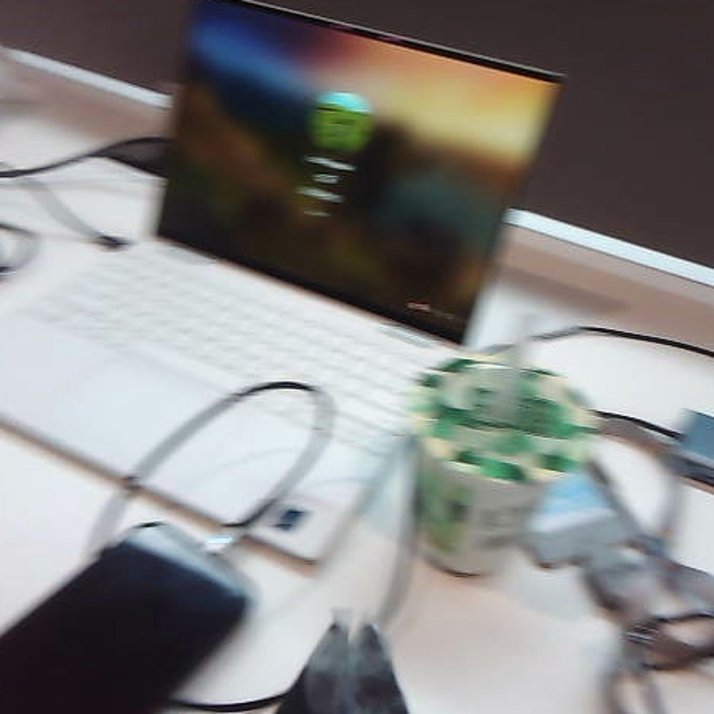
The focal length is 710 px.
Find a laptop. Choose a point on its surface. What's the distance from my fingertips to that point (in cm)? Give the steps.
Where the fingertips would meet: at (347, 630), depth ≈ 9.6 cm
Laptop: at (347, 162), depth ≈ 53.1 cm
Forward = object depth − fingertip depth = 53.1 − 9.6 = 43.5 cm
Right of the fingertips ≈ -4.1 cm
Down from the fingertips ≈ -17.9 cm
Straight-line distance = √(forward² + right² + down²) = √(43.5² + (-4.1)² + (-17.9)²) = 47.2 cm
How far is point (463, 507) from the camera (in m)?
0.336
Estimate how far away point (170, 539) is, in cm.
37.1
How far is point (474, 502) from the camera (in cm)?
33.0
